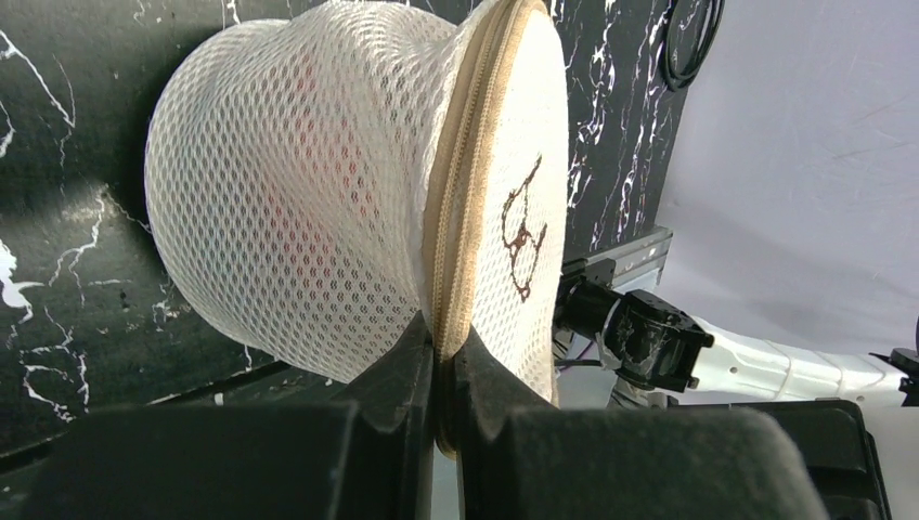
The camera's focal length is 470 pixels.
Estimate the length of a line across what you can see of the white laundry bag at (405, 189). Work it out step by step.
True span ≈ 17.2 cm
Edge pixels: (145, 170), (565, 201)
Apparent span = sqrt((565 - 145)^2 + (201 - 170)^2) = 421 px
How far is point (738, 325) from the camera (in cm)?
67.9
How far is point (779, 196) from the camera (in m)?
0.61
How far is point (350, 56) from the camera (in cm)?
13.5
